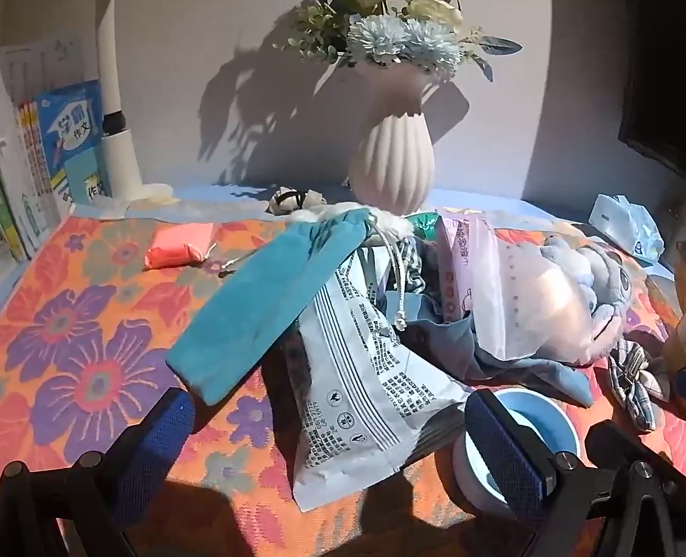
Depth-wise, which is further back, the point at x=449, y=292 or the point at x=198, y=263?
the point at x=198, y=263

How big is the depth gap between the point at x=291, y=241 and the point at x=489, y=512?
Approximately 7.9 centimetres.

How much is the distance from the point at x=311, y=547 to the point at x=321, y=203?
About 31.7 centimetres.

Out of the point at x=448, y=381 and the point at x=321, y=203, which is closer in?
Looks like the point at x=448, y=381.

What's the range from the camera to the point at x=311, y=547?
About 9.9 centimetres from the camera.

